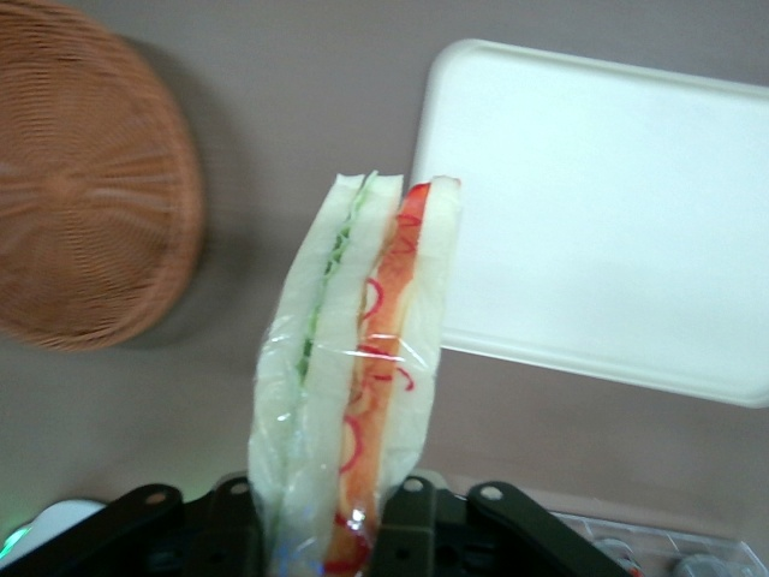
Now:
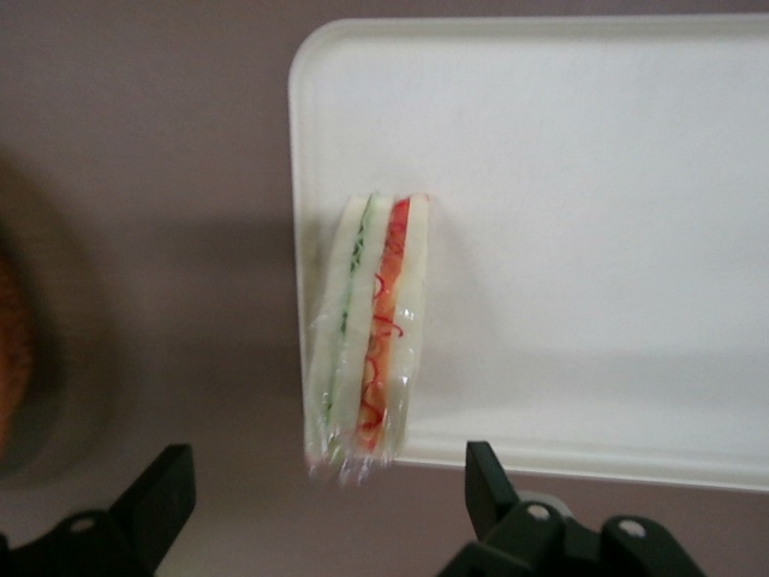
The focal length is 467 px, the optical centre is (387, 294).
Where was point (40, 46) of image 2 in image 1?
[261, 18]
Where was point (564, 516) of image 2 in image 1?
on the gripper
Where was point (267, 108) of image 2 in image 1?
[411, 87]
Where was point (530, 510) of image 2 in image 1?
on the gripper
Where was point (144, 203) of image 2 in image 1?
[306, 138]
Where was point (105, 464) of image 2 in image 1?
[219, 335]
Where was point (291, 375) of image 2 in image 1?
hidden
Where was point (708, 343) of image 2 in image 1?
[673, 291]
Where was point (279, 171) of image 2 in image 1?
[409, 131]
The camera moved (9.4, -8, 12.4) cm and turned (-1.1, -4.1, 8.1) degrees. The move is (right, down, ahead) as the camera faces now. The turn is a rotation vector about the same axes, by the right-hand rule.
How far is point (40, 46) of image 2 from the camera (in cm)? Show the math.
In image 1: (261, 18)
Lens distortion: small
With the camera's turn undone = (261, 18) rotated by (1.1, 4.1, -8.1) degrees = (257, 29)
Parallax in x = 257 − 40 = 217 px
Pixels from centre = 257 − 387 = -130 px
Depth = (focal length × move right − pixels from centre × move ahead) / parallax = (467 × 9.4 − (-130) × 12.4) / 217 = (4389.8 − (-1612)) / 217 = 6001.8 / 217 = 27.7 cm
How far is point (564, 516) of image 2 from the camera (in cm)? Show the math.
In image 1: it moves with the camera, so can't triangulate
Depth ≈ 10.5 cm
